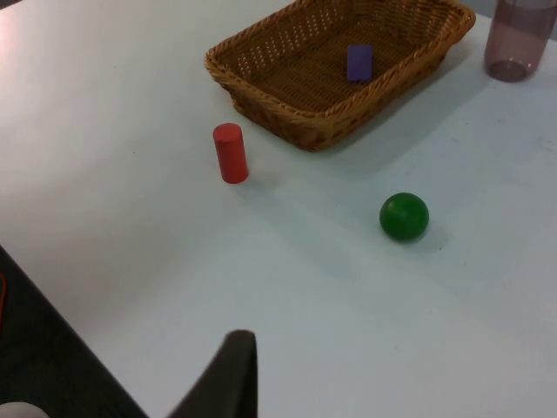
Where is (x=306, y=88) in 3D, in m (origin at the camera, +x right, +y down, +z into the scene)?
(0.036, -0.167, 0.654)

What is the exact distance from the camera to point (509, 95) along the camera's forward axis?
0.633 metres

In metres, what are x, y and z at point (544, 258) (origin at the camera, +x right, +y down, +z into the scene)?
(0.238, 0.030, 0.479)

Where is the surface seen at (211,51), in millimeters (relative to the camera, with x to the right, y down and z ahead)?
(-76, -200, 619)

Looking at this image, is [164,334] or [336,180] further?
[336,180]

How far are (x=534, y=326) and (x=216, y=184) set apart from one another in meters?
0.329

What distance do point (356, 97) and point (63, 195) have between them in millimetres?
324

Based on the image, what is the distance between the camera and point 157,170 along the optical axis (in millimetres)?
585

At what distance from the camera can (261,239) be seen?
512mm

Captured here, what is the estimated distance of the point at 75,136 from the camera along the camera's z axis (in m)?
0.631

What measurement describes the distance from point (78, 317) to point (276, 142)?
28.1 centimetres

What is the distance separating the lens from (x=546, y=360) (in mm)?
416

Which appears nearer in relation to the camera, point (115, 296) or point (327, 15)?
point (115, 296)

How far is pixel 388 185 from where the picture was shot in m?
0.548

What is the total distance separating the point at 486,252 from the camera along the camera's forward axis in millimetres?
487

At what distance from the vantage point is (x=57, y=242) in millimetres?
525

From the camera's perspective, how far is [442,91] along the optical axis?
64.5 centimetres

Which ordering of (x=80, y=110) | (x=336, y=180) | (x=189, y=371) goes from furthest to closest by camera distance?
(x=80, y=110) → (x=336, y=180) → (x=189, y=371)

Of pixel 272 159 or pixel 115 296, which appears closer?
pixel 115 296

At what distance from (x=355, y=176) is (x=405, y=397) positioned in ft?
0.789

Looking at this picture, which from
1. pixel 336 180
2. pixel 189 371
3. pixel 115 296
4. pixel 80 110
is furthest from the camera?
pixel 80 110

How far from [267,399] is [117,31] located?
0.605 meters

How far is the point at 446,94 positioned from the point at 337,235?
0.257m
